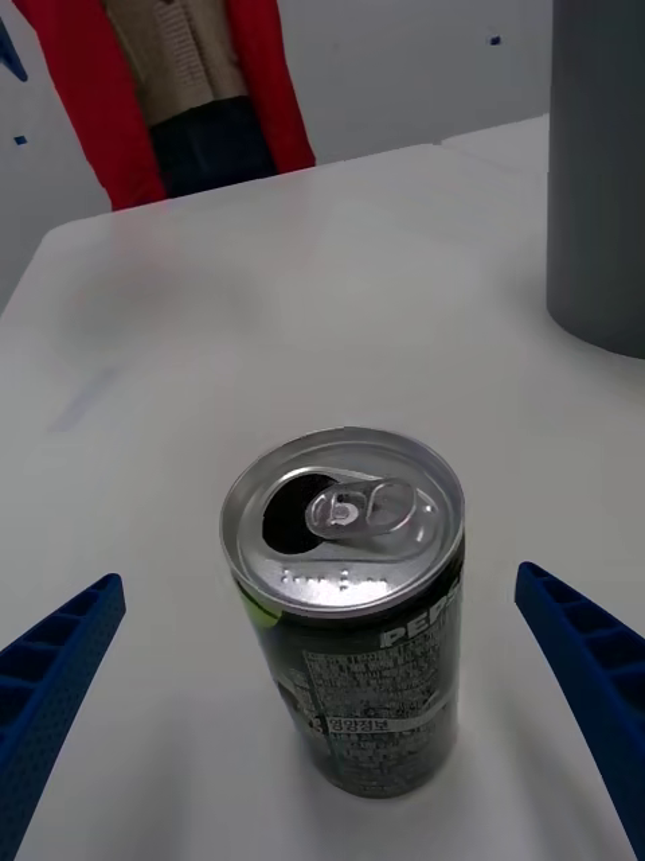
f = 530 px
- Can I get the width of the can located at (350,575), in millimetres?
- About 45 millimetres, judging by the image.
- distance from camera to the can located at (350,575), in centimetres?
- Roughly 10.0 centimetres.
